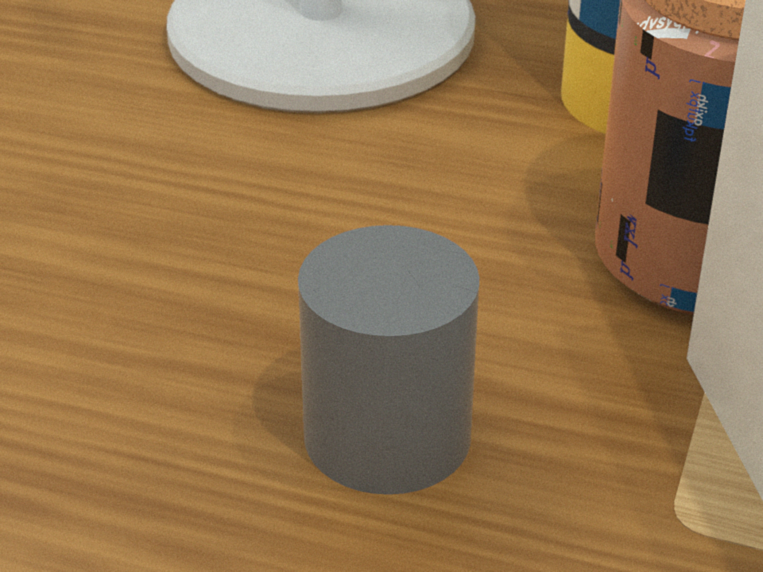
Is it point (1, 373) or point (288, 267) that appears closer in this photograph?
point (1, 373)

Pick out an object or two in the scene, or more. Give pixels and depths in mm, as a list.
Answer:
- cylinder (388, 357): 476 mm

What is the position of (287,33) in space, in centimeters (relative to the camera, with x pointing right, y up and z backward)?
(-4.5, 12.0, -73.3)

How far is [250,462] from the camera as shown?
0.524m

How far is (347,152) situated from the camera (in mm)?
677

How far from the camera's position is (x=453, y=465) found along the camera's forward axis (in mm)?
519

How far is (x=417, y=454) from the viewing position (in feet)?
1.652

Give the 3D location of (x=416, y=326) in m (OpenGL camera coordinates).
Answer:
(0.011, -0.013, -0.474)

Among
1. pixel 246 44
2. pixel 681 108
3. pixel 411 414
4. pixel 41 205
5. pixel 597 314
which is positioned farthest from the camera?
pixel 246 44

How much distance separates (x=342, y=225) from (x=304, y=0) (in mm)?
157

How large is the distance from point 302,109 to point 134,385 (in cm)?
19.2

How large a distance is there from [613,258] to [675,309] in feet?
0.102

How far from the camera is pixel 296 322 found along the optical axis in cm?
58.4

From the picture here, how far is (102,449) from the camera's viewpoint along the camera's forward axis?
20.84 inches

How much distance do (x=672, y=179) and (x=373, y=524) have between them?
0.540ft

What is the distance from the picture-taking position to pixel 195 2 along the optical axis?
2.487 ft

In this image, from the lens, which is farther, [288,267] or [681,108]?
[288,267]

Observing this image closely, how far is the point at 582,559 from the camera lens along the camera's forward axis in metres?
0.490
